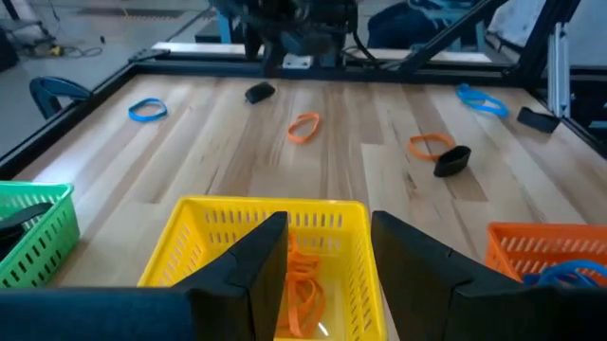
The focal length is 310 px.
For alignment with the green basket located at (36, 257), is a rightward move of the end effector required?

no

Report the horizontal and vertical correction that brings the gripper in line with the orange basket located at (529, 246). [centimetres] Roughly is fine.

17 cm to the right, 8 cm down

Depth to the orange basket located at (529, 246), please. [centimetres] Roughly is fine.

24 cm

